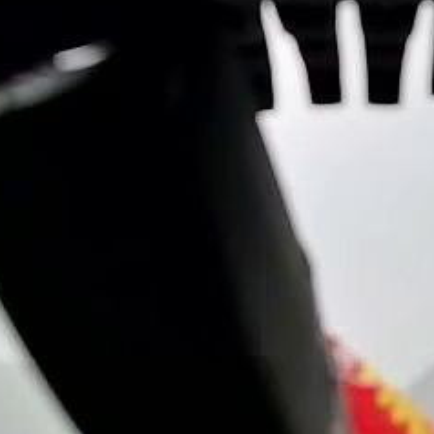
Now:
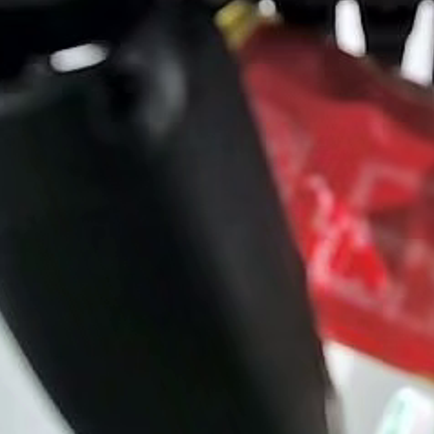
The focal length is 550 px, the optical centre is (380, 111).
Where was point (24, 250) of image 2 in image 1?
on the gripper
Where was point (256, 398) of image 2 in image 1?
on the gripper
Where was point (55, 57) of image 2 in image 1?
on the gripper
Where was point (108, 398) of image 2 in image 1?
on the gripper
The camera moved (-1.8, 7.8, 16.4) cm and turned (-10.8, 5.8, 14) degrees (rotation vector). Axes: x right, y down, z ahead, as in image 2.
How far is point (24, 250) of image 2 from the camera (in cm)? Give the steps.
Match in image 1: it moves with the camera, so can't triangulate
Depth by eye ≈ 5.2 cm
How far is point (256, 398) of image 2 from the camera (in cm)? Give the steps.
Match in image 1: it moves with the camera, so can't triangulate
Depth by eye ≈ 6.2 cm
